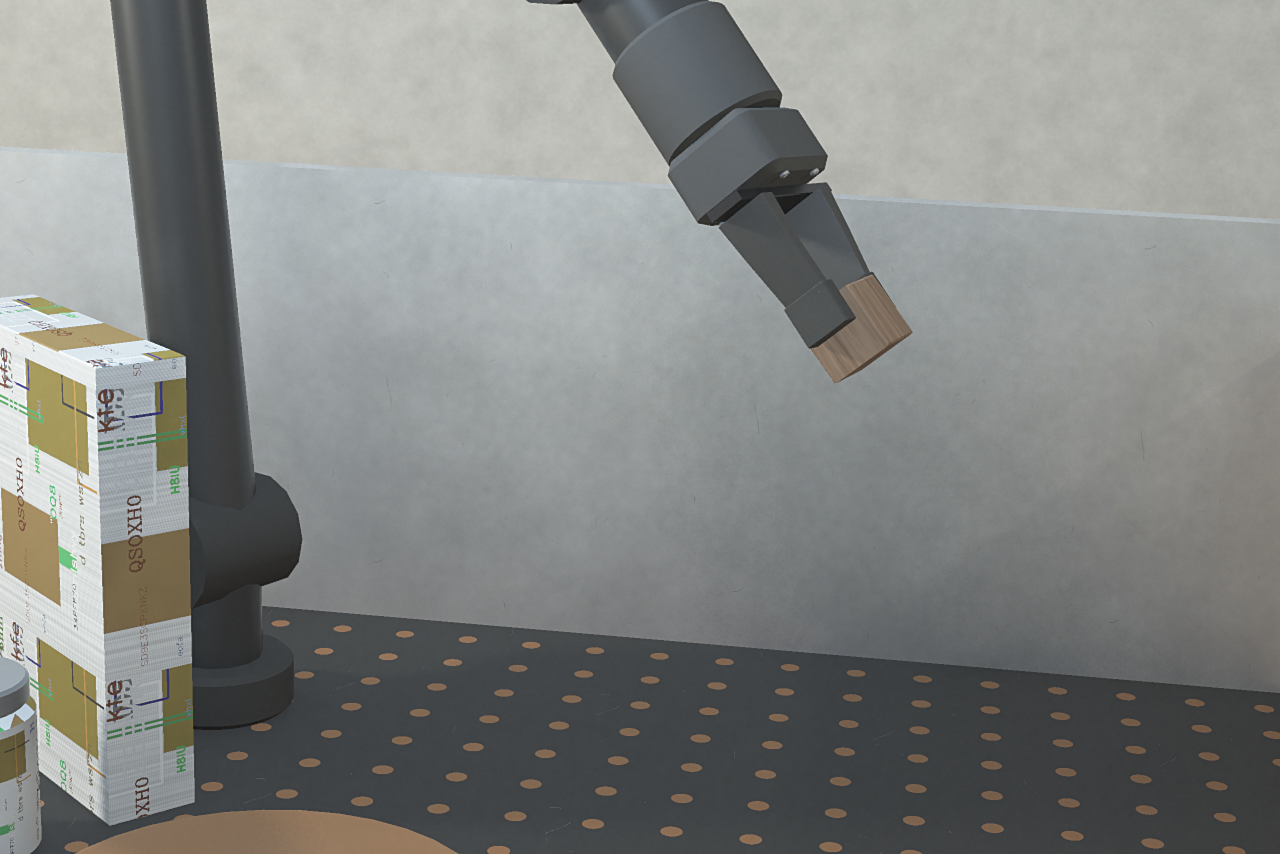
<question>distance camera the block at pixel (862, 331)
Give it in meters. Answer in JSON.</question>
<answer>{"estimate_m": 1.03}</answer>
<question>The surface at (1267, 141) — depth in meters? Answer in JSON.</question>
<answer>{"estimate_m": 3.30}</answer>
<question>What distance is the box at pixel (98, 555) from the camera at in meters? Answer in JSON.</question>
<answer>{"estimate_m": 1.19}</answer>
